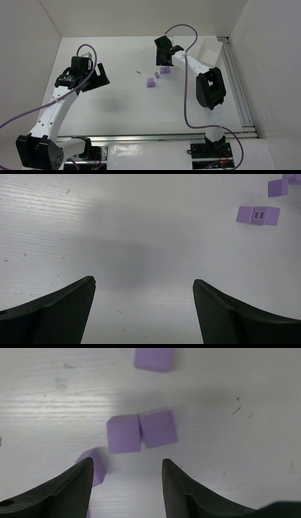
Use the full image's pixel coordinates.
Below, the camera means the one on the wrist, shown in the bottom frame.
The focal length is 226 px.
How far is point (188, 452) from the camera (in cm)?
23.4
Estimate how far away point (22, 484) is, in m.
0.246
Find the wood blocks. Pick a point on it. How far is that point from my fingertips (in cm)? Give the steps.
Where the fingertips would meet: pixel (126, 463), depth ~ 14.9 cm
Wood blocks: pixel (124, 434), depth ~ 20.1 cm
Ahead = object depth - fingertip depth = 20.1 - 14.9 = 5.2 cm
Right of the fingertips ~ -0.4 cm
Down from the fingertips ~ -1.9 cm
Straight-line distance = sqrt(ahead**2 + right**2 + down**2) = sqrt(5.2**2 + (-0.4)**2 + (-1.9)**2) = 5.6 cm
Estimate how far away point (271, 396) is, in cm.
22.0
